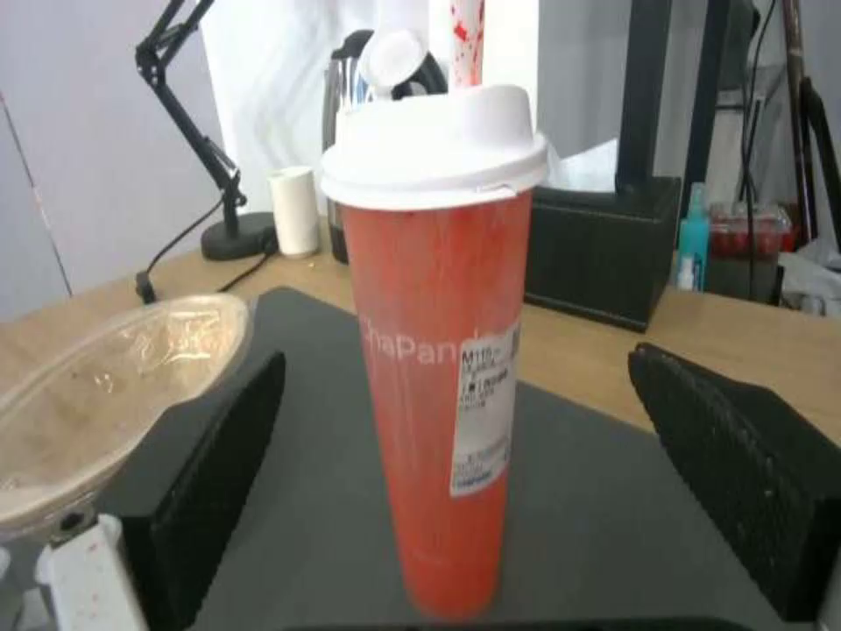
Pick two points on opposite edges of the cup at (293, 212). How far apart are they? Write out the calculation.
Real size ~ 6.8 cm
Edges: (273, 215), (317, 209)
Size in pixels = sqrt((317 - 273)**2 + (215 - 209)**2) = 44 px
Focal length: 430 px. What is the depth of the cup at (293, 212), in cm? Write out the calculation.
Depth = focal length * real size / size in pixels = 430 * 6.8 / 44 = 66.5 cm
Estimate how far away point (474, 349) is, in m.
0.16
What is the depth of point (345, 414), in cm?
37.2
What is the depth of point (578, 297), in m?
0.46
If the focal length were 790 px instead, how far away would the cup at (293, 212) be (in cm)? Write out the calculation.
Depth = focal length * real size / size in pixels = 790 * 6.8 / 44 = 122.1 cm
